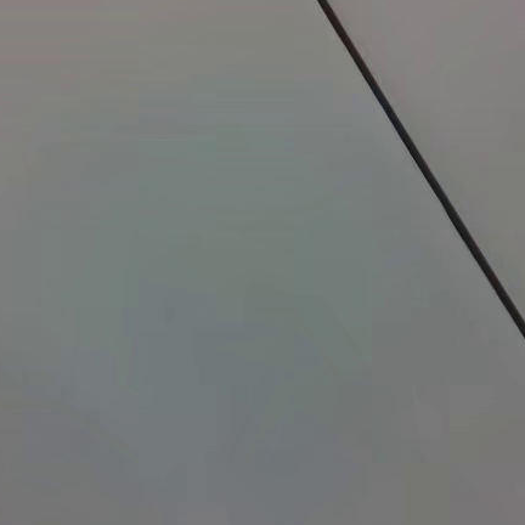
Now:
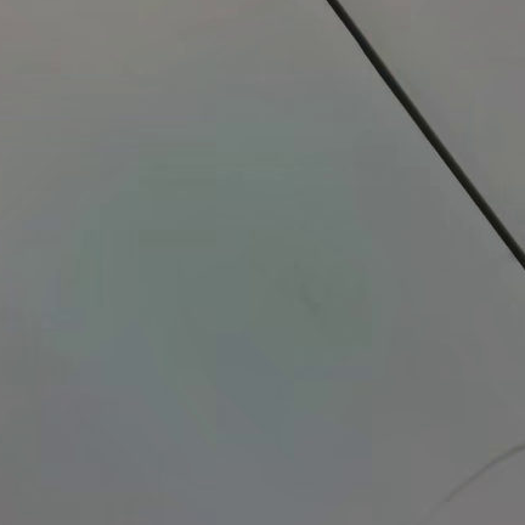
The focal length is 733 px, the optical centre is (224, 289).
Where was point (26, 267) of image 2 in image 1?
[105, 371]
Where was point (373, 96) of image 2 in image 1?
[448, 251]
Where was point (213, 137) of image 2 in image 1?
[292, 272]
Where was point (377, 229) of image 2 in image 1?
[441, 377]
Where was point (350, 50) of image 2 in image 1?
[430, 206]
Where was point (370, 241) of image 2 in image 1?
[433, 387]
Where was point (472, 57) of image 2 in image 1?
out of view
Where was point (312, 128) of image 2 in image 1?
[387, 274]
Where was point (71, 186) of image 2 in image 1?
[155, 301]
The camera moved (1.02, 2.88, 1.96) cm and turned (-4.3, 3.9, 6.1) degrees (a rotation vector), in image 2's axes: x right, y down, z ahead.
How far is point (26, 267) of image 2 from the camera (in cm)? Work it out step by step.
In image 1: (105, 371)
Lens distortion: small
With the camera's turn undone = (105, 371) rotated by (4.3, -3.9, -6.1) degrees = (61, 331)
Disparity in y = 331 - 267 = 64 px
Pixels from centre = 331 - 289 = 42 px
Depth = (focal length × move down - pixels from centre × move ahead) / disparity = (733 × 2.88 - 42 × 1.96) / 64 = (2111.04 - 82.32) / 64 = 2028.72 / 64 = 31.7 cm
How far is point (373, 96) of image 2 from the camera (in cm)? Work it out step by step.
In image 1: (448, 251)
Lens distortion: small
With the camera's turn undone = (448, 251) rotated by (4.3, -3.9, -6.1) degrees = (388, 176)
Disparity in y = 176 - 96 = 80 px
Pixels from centre = 176 - 289 = -113 px
Depth = (focal length × move down - pixels from centre × move ahead) / disparity = (733 × 2.88 - (-113) × 1.96) / 80 = (2111.04 - (-221.48)) / 80 = 2332.52 / 80 = 29.2 cm
